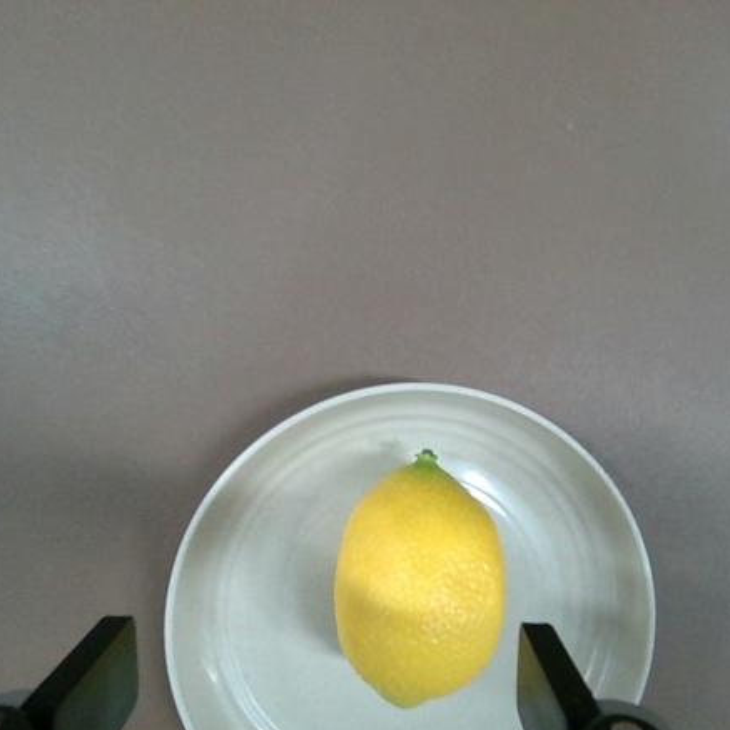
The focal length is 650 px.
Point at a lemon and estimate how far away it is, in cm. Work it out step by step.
Location: (421, 563)
Opposite edges: (351, 516), (488, 662)
Size in pixels = sqrt((488 - 351)^2 + (662 - 516)^2) = 200 px
Real size ≈ 7.0 cm
Depth = focal length * real size / size in pixels = 650 * 7.0 / 200 = 22.8 cm
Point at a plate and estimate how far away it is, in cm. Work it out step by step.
Location: (281, 719)
Opposite edges: (169, 592), (652, 592)
Size in pixels = 652 - 169 = 483 px
Real size ≈ 19.3 cm
Depth = focal length * real size / size in pixels = 650 * 19.3 / 483 = 26.0 cm
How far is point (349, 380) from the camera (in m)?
0.28
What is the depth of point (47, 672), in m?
0.27
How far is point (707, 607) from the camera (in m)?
0.29
